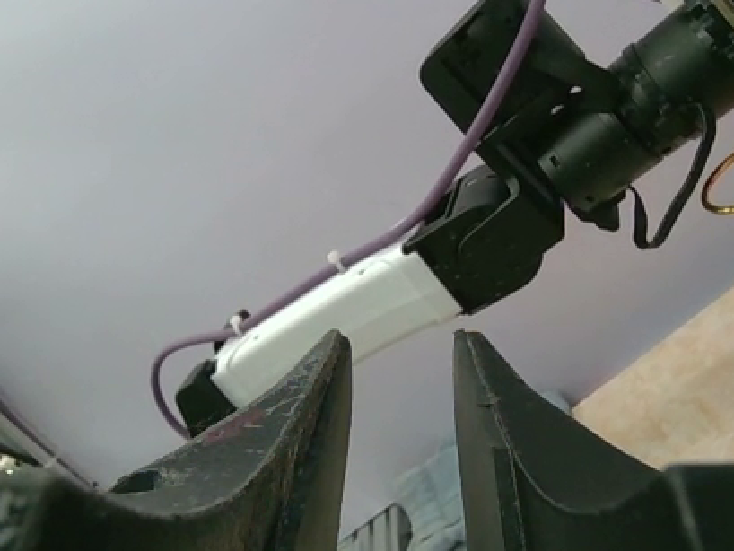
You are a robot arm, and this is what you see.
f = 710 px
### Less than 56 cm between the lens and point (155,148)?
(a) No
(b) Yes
a

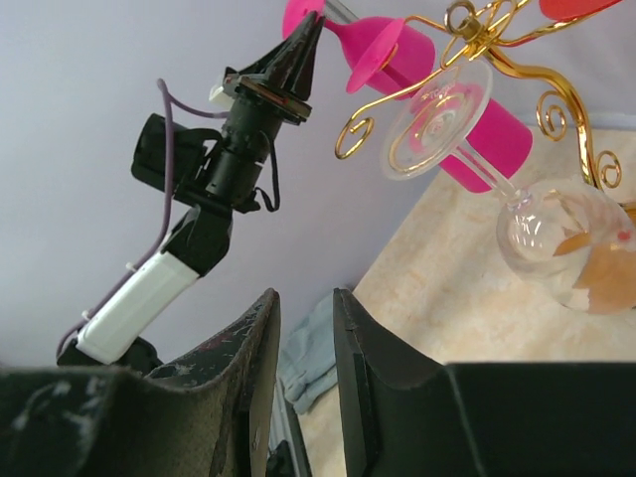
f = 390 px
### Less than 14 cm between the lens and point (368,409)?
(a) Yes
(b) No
a

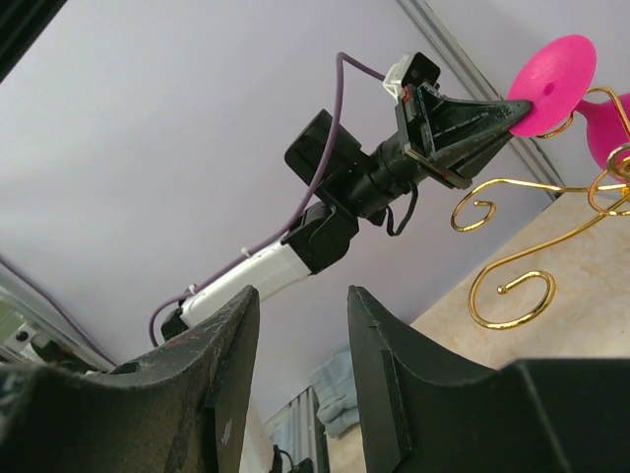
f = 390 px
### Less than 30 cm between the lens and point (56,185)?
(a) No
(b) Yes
a

